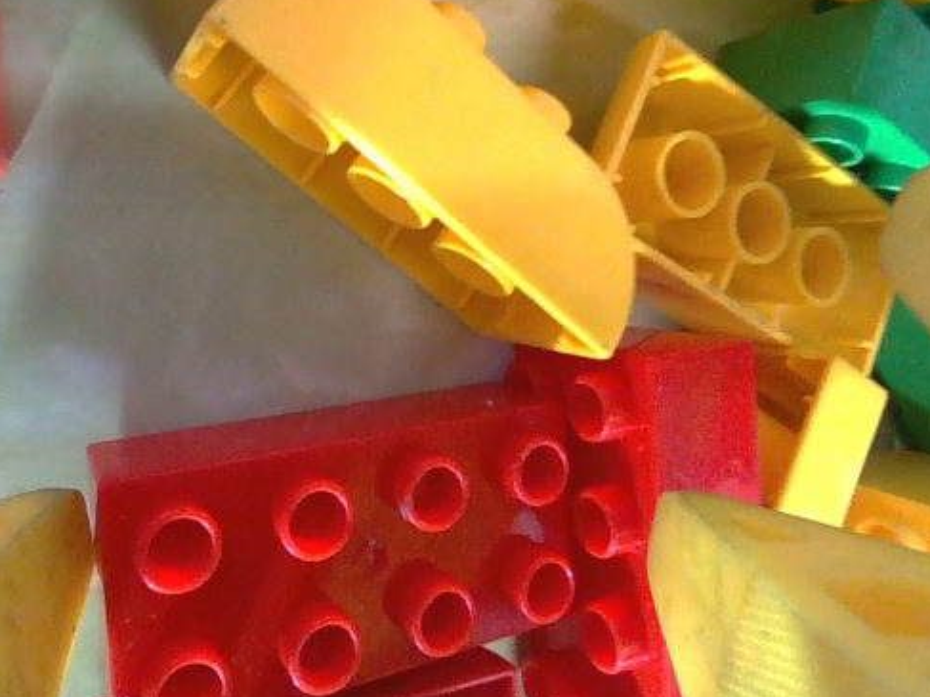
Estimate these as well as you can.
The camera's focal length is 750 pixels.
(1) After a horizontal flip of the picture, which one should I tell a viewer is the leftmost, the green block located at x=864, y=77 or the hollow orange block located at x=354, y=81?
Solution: The green block
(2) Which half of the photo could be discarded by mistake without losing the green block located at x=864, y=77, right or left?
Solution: Left
